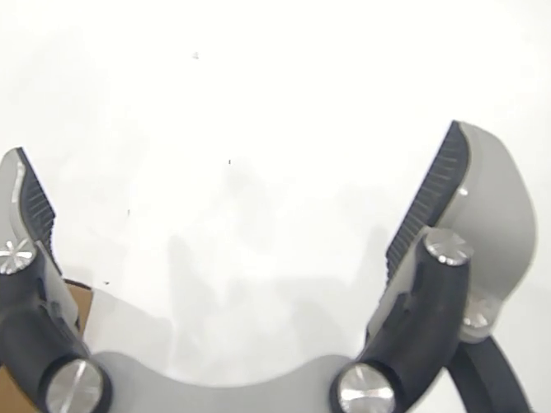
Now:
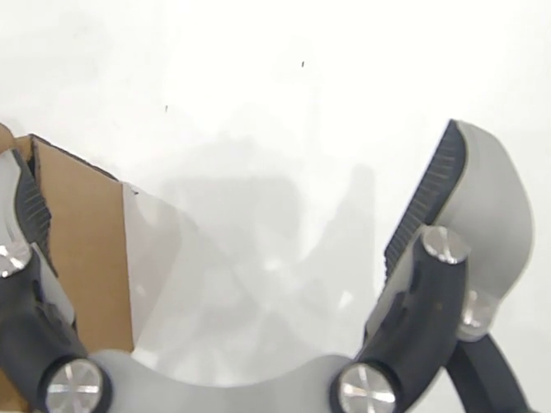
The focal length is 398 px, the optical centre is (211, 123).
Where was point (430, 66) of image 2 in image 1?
[326, 150]
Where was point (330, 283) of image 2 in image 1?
[261, 340]
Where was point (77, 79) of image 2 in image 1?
[62, 197]
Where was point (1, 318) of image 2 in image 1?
on the gripper
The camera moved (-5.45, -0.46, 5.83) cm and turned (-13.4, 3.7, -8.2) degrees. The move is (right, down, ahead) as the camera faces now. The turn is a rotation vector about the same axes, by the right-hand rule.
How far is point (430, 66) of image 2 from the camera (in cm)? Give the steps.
Same point in image 1: (326, 150)
Lens distortion: small
Without the rotation = (326, 150) rotated by (13.4, -3.7, 8.2) degrees = (301, 71)
Disparity in x = 301 - 430 = -129 px
Pixels from centre = 301 - 211 = 90 px
Depth = (focal length × move right - pixels from centre × move ahead) / disparity = (398 × (-5.45) - 90 × 5.83) / (-129) = (-2169.1 - 524.7) / (-129) = -2693.8 / (-129) = 20.9 cm
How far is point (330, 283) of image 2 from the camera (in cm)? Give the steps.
Same point in image 1: (261, 340)
Lens distortion: small
Without the rotation = (261, 340) rotated by (13.4, -3.7, 8.2) degrees = (210, 233)
Disparity in x = 210 - 330 = -120 px
Pixels from centre = 210 - 211 = -1 px
Depth = (focal length × move right - pixels from centre × move ahead) / disparity = (398 × (-5.45) - (-1) × 5.83) / (-120) = (-2169.1 - (-5.83)) / (-120) = -2163.27 / (-120) = 18.0 cm
